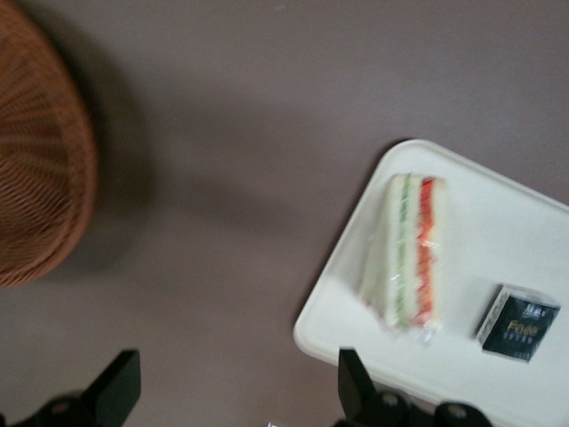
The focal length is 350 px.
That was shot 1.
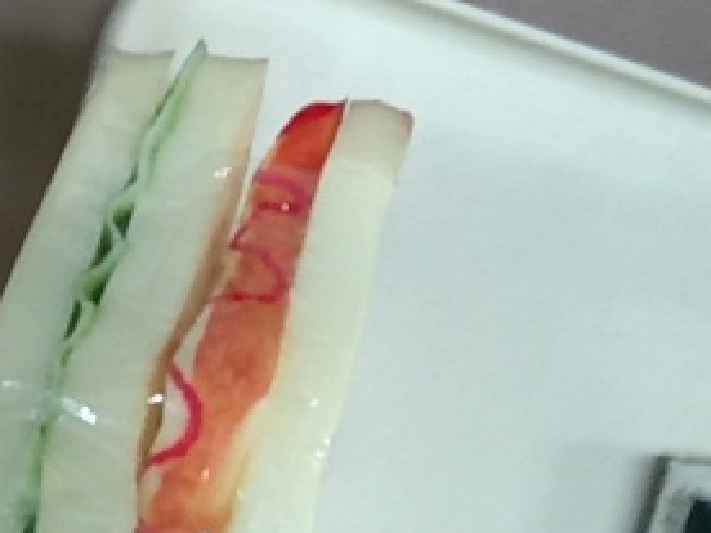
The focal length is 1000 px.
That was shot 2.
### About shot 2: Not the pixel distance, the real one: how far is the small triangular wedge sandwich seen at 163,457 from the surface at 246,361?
Roughly 1.5 cm

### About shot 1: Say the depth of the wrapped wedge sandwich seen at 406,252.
Roughly 30.8 cm

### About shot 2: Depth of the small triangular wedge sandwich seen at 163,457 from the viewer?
Roughly 11.4 cm

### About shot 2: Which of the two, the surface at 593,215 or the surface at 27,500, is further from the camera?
The surface at 593,215

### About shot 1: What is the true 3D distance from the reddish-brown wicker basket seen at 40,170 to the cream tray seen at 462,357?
Roughly 51.1 cm

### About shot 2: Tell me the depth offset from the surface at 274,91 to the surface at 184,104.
Roughly -11.7 cm

